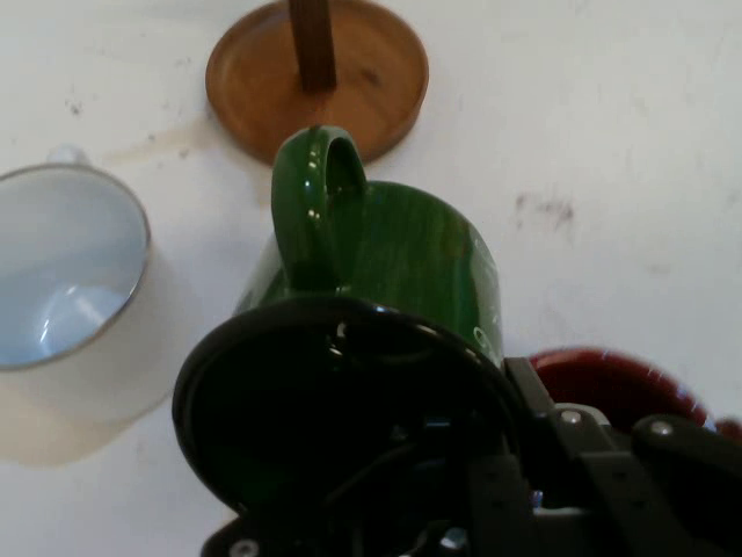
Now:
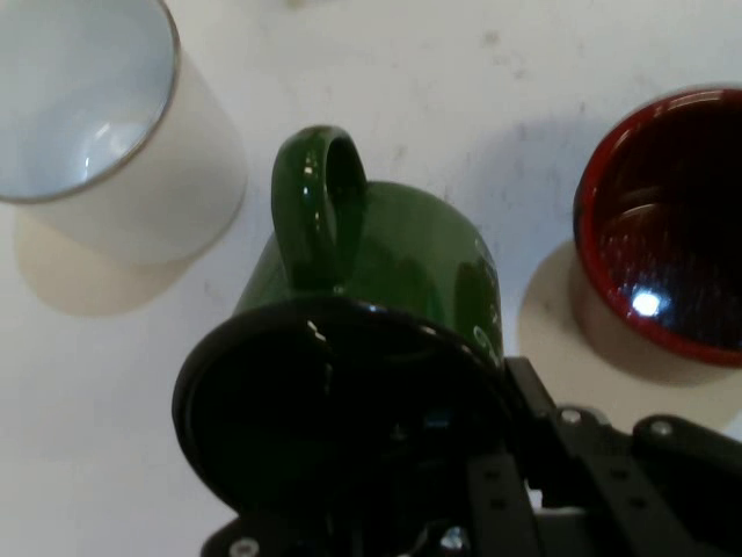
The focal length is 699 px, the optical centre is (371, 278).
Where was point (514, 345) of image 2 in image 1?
hidden
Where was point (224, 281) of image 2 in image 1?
[156, 448]
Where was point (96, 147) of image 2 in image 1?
[58, 312]
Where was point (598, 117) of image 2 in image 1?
[510, 336]
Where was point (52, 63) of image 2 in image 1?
[32, 237]
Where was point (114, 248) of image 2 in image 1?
[56, 411]
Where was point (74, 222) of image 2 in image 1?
[24, 391]
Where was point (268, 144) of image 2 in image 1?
[218, 321]
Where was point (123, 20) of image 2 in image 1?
[103, 210]
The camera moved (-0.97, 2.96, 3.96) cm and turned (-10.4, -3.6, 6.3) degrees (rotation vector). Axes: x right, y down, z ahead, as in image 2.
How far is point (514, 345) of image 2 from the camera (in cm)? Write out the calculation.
Match in image 1: hidden, so can't triangulate
Depth by eye: about 31.2 cm
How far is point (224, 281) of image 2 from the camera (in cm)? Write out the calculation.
Match in image 1: (156, 448)
Lens distortion: small
Without the rotation = (156, 448) rotated by (10.4, 3.6, -6.3) degrees = (221, 335)
Disparity in y = 335 - 281 = 54 px
Pixels from centre = 335 - 278 = 57 px
Depth = (focal length * move down - pixels from centre * move ahead) / disparity = (699 * 2.96 - 57 * 3.96) / 54 = (2069.04 - 225.72) / 54 = 1843.32 / 54 = 34.1 cm
